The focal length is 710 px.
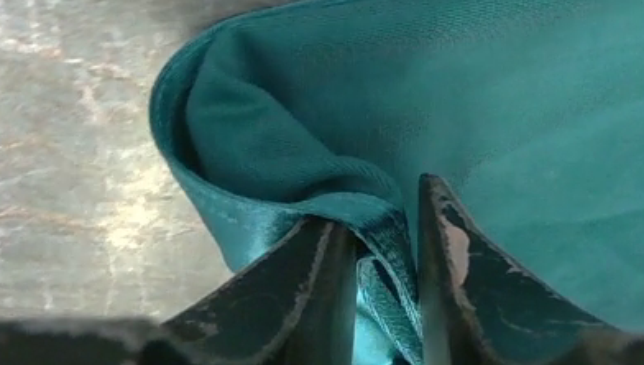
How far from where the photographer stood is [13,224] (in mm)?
195

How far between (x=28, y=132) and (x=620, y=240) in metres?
0.178

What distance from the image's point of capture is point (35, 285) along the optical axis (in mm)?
216

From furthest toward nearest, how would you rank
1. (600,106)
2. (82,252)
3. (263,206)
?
(82,252) > (600,106) > (263,206)

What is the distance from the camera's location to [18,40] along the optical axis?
150 mm

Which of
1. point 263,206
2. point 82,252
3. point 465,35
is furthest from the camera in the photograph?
point 82,252

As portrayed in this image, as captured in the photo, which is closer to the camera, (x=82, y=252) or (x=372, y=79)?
(x=372, y=79)

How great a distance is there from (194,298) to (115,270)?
1.08 inches

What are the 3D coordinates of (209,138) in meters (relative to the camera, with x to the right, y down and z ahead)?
(-0.023, -0.009, 0.148)

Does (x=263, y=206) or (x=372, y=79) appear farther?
(x=372, y=79)

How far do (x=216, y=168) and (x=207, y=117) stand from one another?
11 millimetres

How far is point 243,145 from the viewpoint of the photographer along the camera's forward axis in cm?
14.7

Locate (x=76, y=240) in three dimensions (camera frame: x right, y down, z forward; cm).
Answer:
(-6.6, 1.5, 20.3)

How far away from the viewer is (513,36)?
0.519ft

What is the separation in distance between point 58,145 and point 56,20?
37mm

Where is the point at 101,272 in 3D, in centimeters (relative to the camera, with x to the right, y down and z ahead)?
(-6.3, 2.5, 21.5)

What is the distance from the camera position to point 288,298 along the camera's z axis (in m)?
0.087

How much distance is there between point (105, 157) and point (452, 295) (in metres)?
0.117

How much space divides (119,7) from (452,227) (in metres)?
0.083

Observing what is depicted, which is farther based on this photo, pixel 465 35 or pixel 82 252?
pixel 82 252

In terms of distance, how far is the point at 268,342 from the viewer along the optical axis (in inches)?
2.80

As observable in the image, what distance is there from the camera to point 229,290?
0.298ft

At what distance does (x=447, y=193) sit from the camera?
5.06 inches
